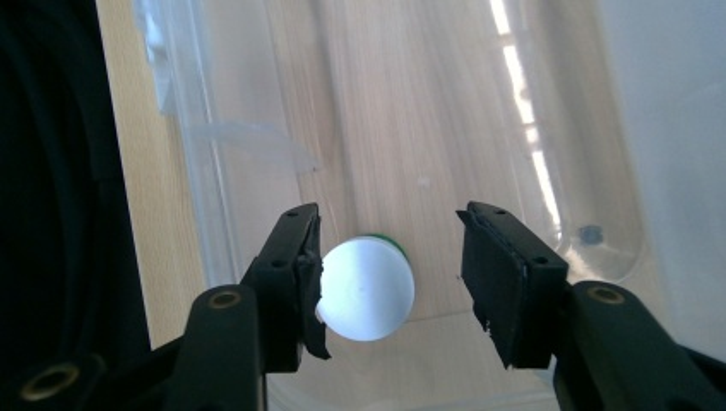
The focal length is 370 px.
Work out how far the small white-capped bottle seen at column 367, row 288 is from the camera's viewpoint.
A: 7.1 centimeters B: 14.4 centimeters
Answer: B
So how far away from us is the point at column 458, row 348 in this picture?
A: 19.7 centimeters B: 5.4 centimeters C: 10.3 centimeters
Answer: A
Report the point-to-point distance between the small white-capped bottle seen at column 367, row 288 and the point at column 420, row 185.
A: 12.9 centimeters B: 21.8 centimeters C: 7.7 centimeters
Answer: C
